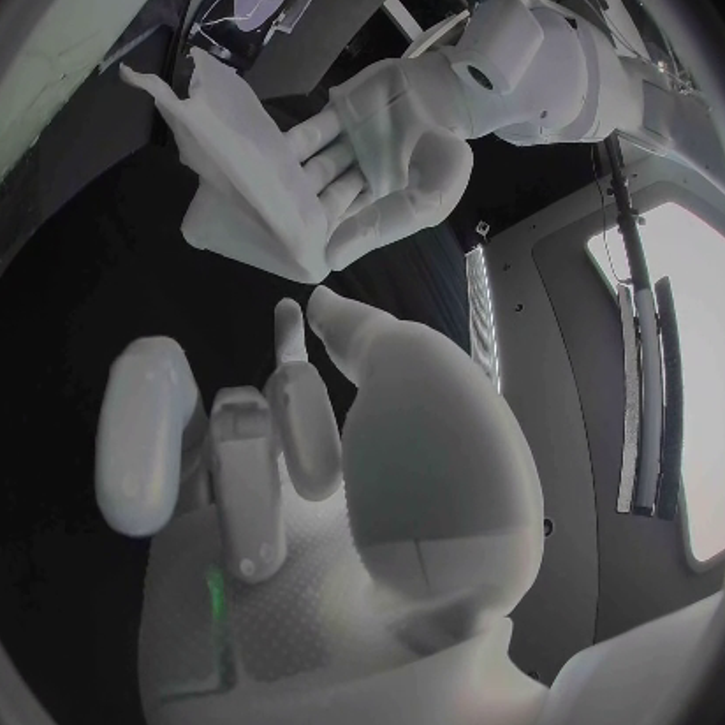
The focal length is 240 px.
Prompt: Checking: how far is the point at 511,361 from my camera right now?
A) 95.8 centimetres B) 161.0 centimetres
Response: B) 161.0 centimetres

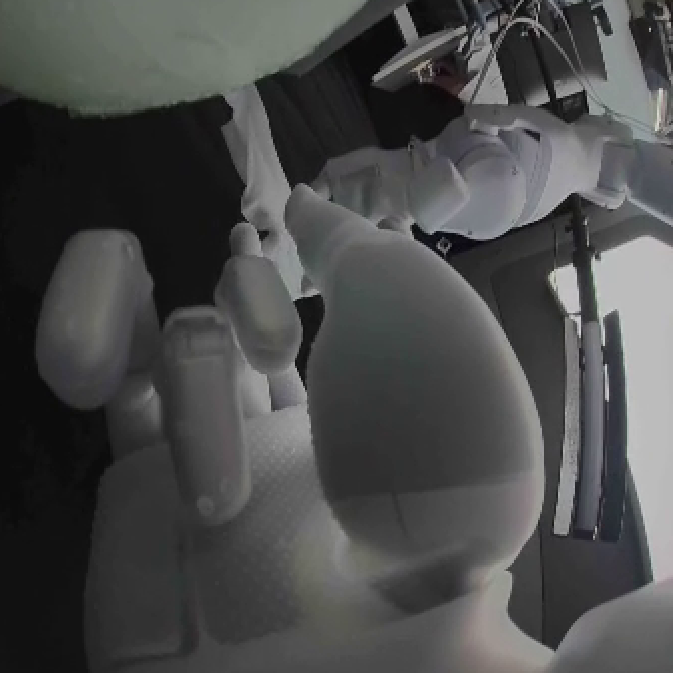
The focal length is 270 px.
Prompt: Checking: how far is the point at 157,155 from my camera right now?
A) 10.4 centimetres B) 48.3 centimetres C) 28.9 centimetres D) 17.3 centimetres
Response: B) 48.3 centimetres

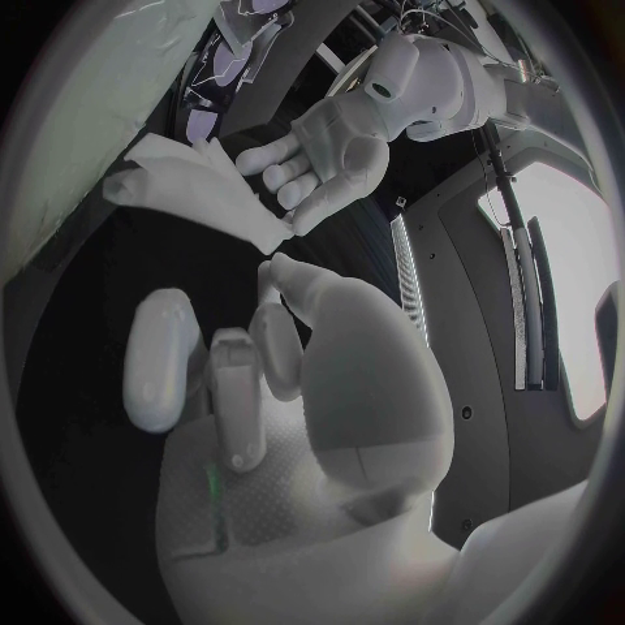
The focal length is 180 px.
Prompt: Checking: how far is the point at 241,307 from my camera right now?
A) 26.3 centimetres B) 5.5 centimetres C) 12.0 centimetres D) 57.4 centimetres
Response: D) 57.4 centimetres

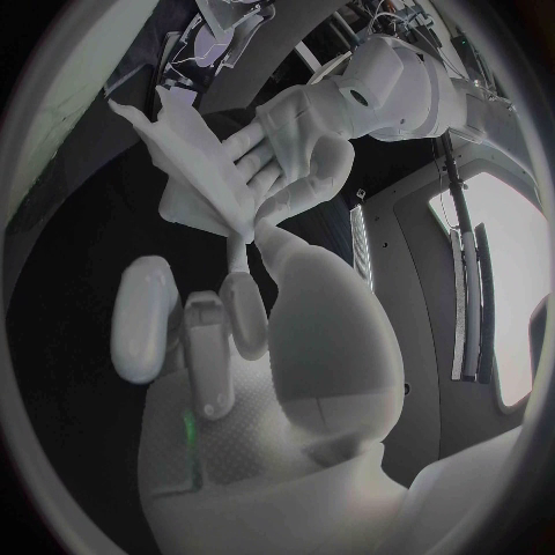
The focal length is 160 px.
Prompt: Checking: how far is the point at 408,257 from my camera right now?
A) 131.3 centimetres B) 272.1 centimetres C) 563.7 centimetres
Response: A) 131.3 centimetres

